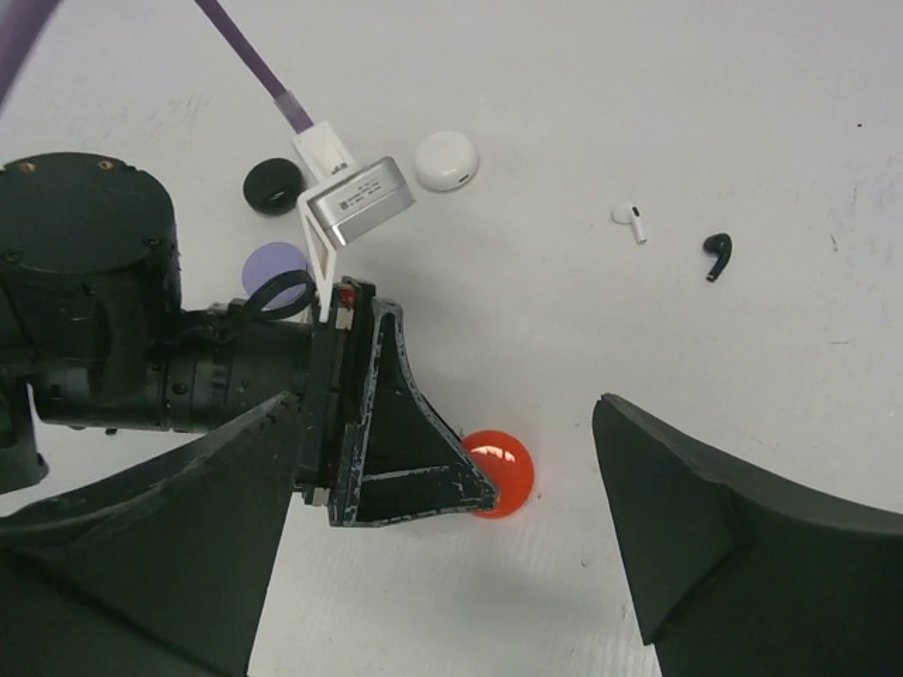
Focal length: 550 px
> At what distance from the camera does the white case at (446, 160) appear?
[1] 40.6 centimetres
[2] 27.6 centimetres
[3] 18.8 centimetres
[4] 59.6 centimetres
[1] 40.6 centimetres
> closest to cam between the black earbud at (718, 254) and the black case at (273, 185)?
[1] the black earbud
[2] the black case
[1] the black earbud
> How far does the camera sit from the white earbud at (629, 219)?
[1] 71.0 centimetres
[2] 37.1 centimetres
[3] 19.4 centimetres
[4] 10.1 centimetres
[2] 37.1 centimetres
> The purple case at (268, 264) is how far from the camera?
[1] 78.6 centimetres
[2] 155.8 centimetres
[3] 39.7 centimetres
[3] 39.7 centimetres
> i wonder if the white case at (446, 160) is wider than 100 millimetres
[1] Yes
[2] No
[2] No
